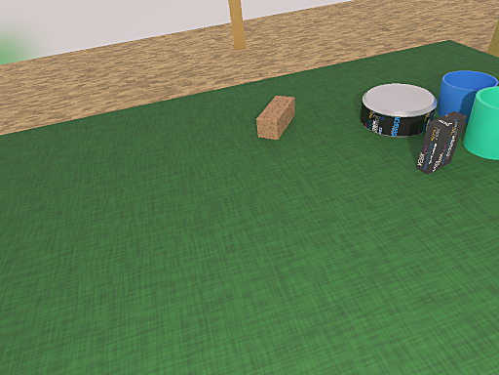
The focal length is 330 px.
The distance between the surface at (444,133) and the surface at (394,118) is 0.07m.
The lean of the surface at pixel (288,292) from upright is 90 degrees.
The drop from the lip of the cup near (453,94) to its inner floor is 0.04m.
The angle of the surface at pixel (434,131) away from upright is 1 degree.
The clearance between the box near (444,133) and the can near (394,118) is 0.04m.
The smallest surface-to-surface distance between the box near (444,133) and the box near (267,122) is 0.16m.
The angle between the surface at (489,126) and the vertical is 3 degrees.
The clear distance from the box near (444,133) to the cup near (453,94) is 0.08m.
